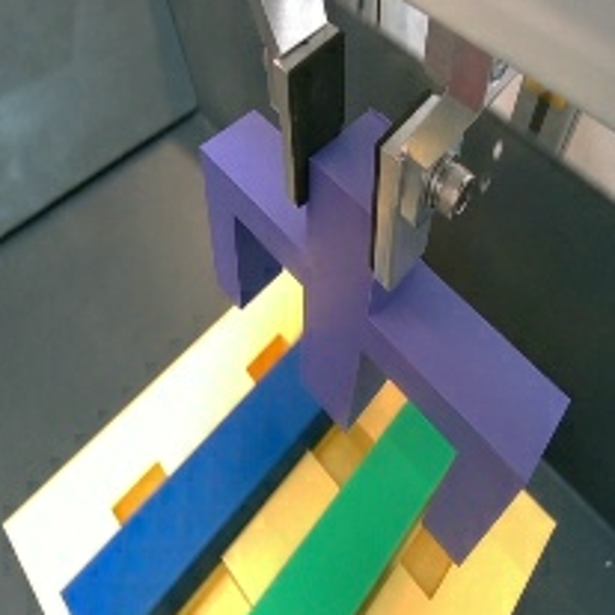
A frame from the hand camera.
### is the spot at pixel <57, 441> nearer to camera compared to the spot at pixel <476, 560>
True or false?
false

### What depth does the camera see the spot at pixel <322, 527> at? Give it in millimetres. A rough figure will do.
244mm or so.

### In this photo, does the spot at pixel <144, 512> lie less than 130mm from the point the shot was taken from? True or false?
false

### I want the one farther from the camera, the spot at pixel <343, 153> or the spot at pixel <539, 548>.
It would be the spot at pixel <539, 548>.

